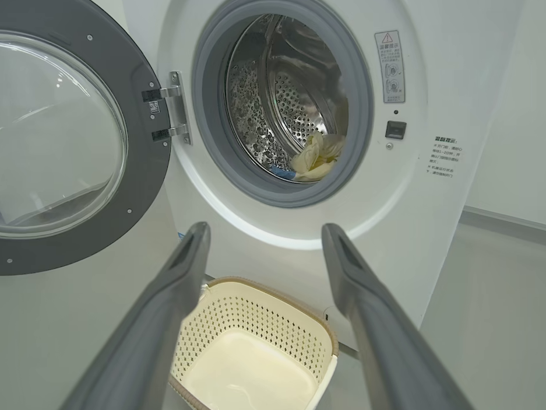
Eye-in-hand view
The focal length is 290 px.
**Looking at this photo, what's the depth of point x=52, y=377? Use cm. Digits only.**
51.4

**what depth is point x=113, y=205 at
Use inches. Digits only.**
18.6

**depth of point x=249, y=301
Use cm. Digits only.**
56.1

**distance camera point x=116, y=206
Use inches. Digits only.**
18.8

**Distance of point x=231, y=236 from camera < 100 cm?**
yes

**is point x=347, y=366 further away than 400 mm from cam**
yes

